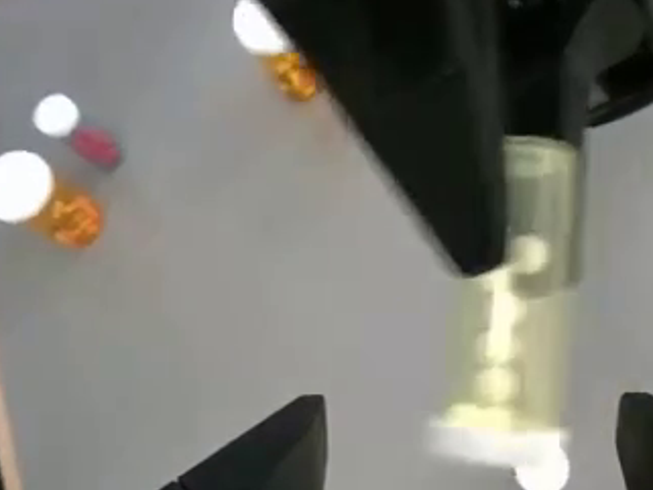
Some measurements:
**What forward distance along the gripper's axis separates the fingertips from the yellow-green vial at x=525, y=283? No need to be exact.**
The forward offset of the yellow-green vial at x=525, y=283 from the gripper's fingertips along the approach axis is 1 inch.

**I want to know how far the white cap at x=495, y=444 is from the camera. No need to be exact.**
Seen from the camera, the white cap at x=495, y=444 lies at a depth of 5 inches.

